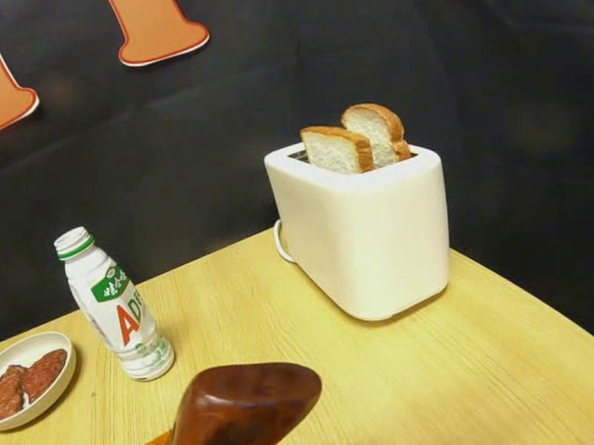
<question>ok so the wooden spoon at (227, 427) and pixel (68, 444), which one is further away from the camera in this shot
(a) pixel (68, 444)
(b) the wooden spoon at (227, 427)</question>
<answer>a</answer>
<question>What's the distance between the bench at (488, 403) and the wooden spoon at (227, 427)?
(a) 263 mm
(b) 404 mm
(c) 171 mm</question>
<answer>a</answer>
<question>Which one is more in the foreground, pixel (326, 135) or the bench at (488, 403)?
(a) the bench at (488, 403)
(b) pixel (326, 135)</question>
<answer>a</answer>
